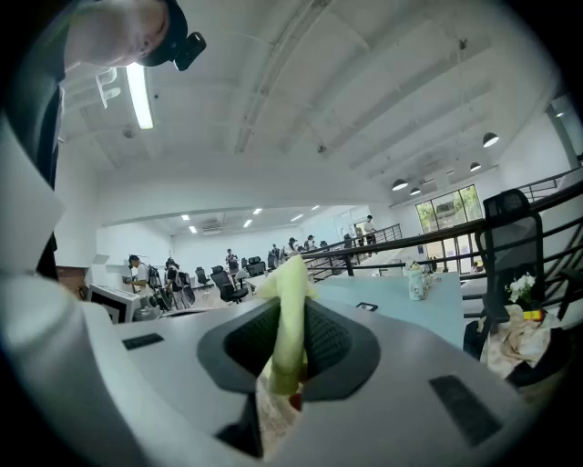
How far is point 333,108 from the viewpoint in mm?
2334

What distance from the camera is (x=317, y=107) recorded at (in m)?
2.193

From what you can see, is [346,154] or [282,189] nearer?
[282,189]

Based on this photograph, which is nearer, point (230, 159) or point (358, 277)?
point (358, 277)

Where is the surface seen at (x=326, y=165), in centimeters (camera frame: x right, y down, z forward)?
(114.9, -203.7, 417.8)

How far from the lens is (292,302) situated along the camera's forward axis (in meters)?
0.085

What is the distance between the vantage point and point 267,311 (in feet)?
0.252

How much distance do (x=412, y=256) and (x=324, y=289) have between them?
300.52 inches

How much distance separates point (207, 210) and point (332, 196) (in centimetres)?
334.8

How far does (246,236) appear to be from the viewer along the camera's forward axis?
5.787 meters

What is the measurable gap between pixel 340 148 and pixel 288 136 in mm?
1693

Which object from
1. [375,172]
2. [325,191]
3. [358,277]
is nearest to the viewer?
[358,277]

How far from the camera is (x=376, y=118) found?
95.86 inches

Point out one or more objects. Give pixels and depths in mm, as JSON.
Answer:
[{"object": "yellow cloth", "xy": [290, 314], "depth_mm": 83}]

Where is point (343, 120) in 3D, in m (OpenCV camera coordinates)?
(1.282, -2.614, 2.719)

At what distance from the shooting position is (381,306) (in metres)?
0.604

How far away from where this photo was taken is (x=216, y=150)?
2.537 meters

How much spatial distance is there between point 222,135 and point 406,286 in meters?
3.414
